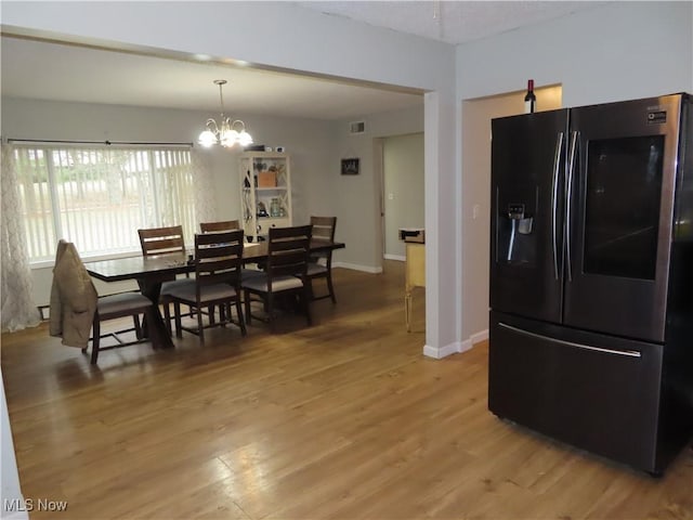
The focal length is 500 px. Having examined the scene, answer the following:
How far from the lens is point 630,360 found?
218 cm

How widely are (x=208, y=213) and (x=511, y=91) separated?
13.8ft

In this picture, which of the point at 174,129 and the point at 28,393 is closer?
the point at 28,393

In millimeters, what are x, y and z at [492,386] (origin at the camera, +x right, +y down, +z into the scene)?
(816, 707, 2781)

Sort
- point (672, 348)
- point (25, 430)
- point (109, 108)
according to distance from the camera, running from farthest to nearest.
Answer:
point (109, 108)
point (25, 430)
point (672, 348)

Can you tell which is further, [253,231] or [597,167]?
[253,231]

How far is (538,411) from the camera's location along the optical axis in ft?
8.35

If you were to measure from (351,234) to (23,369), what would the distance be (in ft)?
15.8

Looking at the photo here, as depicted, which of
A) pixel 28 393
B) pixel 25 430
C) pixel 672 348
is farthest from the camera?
pixel 28 393

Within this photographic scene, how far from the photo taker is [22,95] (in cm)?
486

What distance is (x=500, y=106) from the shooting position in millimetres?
3949

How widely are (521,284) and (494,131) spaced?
2.67 ft

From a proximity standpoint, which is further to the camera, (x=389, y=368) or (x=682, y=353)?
(x=389, y=368)

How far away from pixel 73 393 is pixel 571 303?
10.4 ft

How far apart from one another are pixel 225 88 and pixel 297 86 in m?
0.68

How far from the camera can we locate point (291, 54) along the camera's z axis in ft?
8.83

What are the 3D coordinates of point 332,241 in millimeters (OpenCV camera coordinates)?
(-153, -214, 5617)

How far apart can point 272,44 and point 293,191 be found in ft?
15.6

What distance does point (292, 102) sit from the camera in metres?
5.74

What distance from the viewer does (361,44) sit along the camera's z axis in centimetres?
301

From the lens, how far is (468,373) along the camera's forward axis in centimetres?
351

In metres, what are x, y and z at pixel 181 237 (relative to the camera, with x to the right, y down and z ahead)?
(-1.73, -0.23, 5.21)

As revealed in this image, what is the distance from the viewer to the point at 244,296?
17.3 feet
